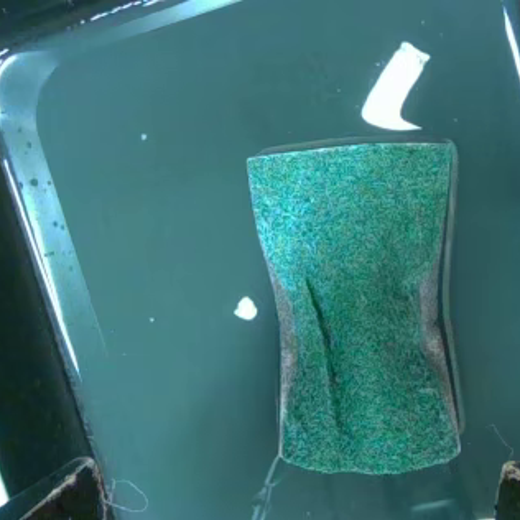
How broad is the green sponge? roughly 4.8 cm
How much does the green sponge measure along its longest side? close to 9.0 cm
